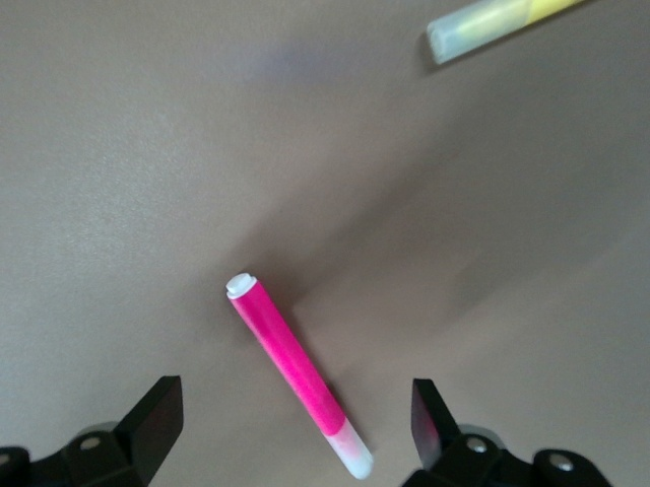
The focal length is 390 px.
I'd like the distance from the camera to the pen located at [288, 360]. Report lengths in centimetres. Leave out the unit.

19.1

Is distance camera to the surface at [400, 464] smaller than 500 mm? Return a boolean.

true

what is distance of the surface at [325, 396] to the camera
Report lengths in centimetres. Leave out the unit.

20.3

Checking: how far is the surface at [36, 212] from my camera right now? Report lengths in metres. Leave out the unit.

0.171

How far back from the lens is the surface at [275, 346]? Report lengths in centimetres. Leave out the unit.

18.8

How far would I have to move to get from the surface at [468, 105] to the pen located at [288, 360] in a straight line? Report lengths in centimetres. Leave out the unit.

14.3

